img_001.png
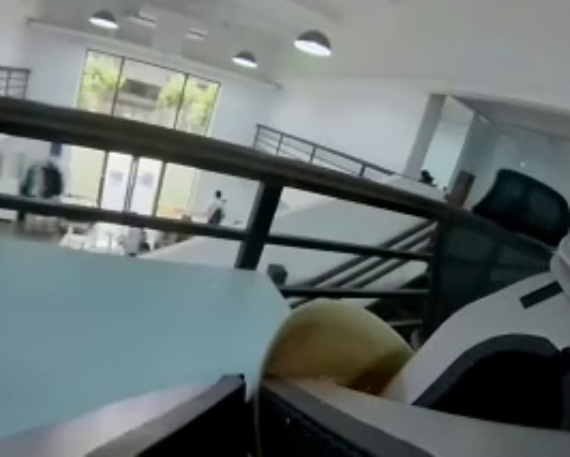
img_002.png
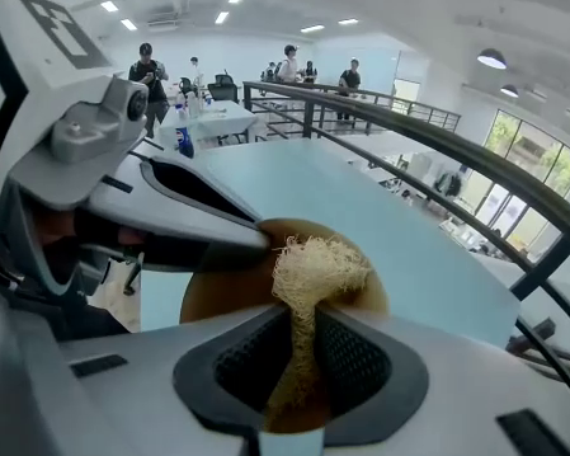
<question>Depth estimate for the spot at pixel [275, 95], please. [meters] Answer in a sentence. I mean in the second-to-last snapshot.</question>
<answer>It's about 6.91 meters away.</answer>
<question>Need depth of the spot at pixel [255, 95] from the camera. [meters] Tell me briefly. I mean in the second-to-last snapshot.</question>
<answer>6.72 meters.</answer>
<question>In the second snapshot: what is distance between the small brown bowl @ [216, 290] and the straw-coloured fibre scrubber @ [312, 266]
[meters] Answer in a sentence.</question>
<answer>They're about 0.06 meters apart.</answer>
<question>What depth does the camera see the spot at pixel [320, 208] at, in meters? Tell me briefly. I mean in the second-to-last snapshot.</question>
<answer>2.83 meters.</answer>
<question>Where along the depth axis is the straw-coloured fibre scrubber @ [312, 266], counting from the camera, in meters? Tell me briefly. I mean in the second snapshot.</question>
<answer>About 0.10 meters from the camera.</answer>
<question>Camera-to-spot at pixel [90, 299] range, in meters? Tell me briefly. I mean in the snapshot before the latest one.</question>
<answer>About 0.48 meters from the camera.</answer>
